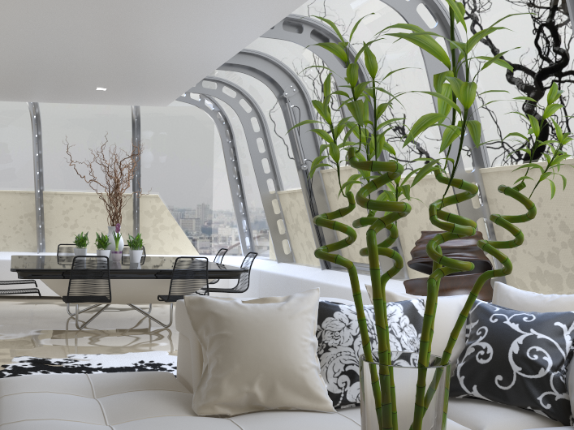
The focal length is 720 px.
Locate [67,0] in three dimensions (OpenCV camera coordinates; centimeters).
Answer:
(-165, -162, 538)

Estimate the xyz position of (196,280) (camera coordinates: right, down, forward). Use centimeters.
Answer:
(-93, 67, 730)

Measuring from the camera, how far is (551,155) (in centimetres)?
517

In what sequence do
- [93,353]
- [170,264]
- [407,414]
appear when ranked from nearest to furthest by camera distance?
[407,414] → [93,353] → [170,264]

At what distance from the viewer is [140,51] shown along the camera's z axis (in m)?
6.94

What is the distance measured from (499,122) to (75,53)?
13.4 ft

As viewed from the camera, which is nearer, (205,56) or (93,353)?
(93,353)

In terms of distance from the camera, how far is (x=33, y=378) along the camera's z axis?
3.27 metres

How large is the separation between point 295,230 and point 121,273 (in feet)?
10.4

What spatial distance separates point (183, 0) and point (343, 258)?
13.7 ft

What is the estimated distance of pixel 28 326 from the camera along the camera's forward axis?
8.25 m

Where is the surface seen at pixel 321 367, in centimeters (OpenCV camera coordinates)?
(14, 65, 307)

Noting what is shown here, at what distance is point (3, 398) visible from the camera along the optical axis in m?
2.98

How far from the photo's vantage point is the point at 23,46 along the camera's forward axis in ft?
22.3

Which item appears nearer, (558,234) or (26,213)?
(558,234)

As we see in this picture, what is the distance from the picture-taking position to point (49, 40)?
6.55 m

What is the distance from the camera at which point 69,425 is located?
256 cm

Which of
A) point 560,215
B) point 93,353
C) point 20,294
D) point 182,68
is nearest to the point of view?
point 560,215

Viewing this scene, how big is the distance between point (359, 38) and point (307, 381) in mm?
4672

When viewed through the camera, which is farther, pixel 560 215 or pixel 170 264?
pixel 170 264

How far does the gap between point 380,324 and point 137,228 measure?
10.6 metres

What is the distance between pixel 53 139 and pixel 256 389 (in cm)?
934

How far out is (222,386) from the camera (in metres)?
2.85
